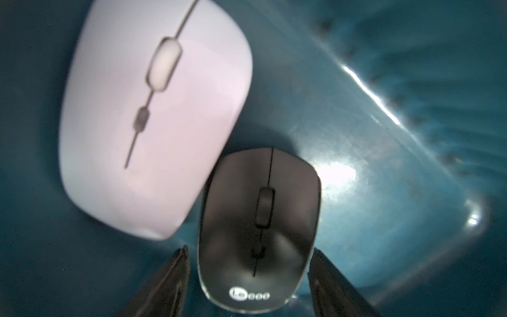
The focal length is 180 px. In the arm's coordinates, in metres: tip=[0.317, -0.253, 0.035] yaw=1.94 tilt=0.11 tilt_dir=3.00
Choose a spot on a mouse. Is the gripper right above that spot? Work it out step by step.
Mouse: at (157, 86)
Going straight down, the gripper lands at: (247, 258)
Error right in the image ≈ -0.030 m
Error up in the image ≈ 0.081 m
Image right, in the arm's axes = (cos(yaw), sin(yaw)) = (cos(1.94), sin(1.94)) = (-0.361, 0.933)
Image up, in the arm's axes = (-sin(yaw), cos(yaw)) = (-0.933, -0.361)
Move = error right × image right + error up × image up = -0.030 × (-0.361, 0.933) + 0.081 × (-0.933, -0.361) = (-0.065, -0.057) m
Goal = tip + move = (0.317, -0.253) + (-0.065, -0.057) = (0.252, -0.310) m
Distance to move = √((-0.065)² + (-0.057)²) = 0.086 m
Lined up (within 0.02 m)? 0.086 ≥ 0.02, so no
